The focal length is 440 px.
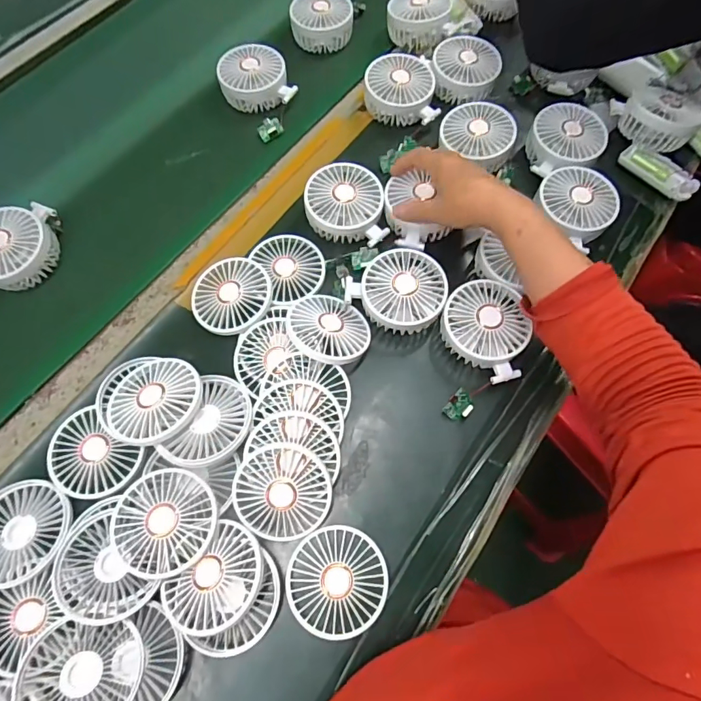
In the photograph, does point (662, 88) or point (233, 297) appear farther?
point (662, 88)

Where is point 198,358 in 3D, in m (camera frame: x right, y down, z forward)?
(-0.155, 0.008, 0.454)

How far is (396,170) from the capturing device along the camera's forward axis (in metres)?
0.48

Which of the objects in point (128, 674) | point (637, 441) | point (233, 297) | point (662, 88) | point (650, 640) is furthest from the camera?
point (662, 88)

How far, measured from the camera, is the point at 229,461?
42.8 centimetres

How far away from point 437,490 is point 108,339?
1.221 ft

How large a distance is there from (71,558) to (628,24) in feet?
2.45

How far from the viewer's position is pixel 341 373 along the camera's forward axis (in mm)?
438

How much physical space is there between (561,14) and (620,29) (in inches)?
3.05

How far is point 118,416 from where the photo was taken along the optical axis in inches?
15.97

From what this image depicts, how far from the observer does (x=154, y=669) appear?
0.37 m

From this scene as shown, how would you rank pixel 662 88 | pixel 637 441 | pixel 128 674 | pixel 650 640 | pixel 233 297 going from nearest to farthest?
1. pixel 650 640
2. pixel 637 441
3. pixel 128 674
4. pixel 233 297
5. pixel 662 88

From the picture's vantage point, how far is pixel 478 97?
1.855 feet

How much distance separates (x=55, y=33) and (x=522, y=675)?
0.90m

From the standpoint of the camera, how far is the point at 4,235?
0.47 metres

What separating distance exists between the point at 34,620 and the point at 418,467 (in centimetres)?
35.6

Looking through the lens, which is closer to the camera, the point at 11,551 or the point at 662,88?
the point at 11,551

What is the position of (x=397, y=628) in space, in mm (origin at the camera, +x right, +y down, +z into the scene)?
(41, 238, 380)

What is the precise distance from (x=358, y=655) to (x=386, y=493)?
0.13m

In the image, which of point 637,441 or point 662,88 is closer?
point 637,441

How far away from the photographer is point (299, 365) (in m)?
0.44

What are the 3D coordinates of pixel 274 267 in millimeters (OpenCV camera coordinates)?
(-84, -91, 487)

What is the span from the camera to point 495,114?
51.8cm
